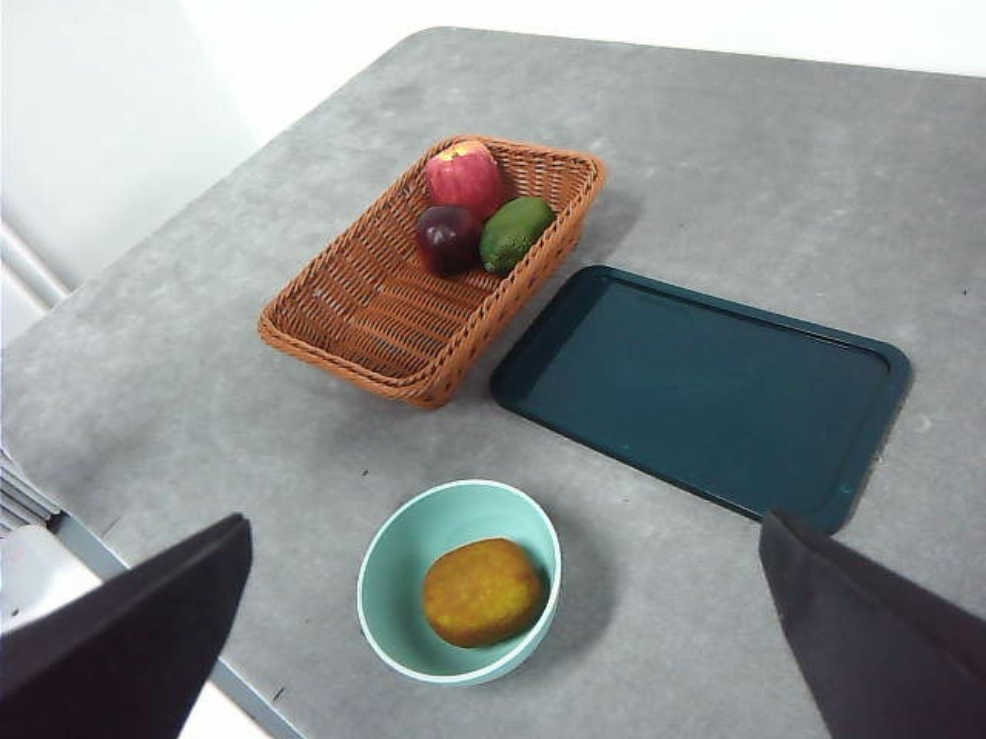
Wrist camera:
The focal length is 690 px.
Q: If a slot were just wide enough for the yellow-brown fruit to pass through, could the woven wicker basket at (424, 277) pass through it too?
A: no
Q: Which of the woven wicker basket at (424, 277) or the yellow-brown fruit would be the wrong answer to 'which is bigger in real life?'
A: the yellow-brown fruit
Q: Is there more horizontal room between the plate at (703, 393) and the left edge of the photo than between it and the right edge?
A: yes
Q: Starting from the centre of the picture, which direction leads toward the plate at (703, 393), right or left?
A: right
